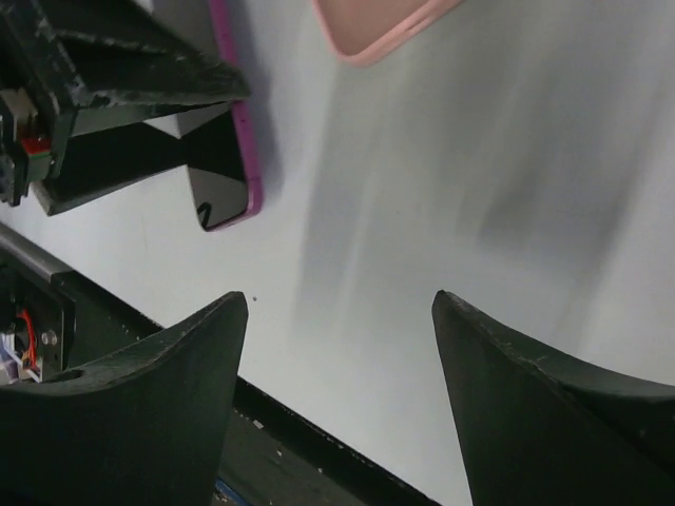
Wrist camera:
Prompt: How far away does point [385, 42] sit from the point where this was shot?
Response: Looks like 6.8 inches.

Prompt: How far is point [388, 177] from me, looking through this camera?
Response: That's 7.3 inches.

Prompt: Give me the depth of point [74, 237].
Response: The depth is 13.5 inches.

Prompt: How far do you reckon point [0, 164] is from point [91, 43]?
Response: They're about 2.3 inches apart.

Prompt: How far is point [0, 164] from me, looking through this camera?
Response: It's 6.0 inches away.

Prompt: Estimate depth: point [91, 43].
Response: Around 5.7 inches.

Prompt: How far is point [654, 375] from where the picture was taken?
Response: I'd say 5.5 inches.

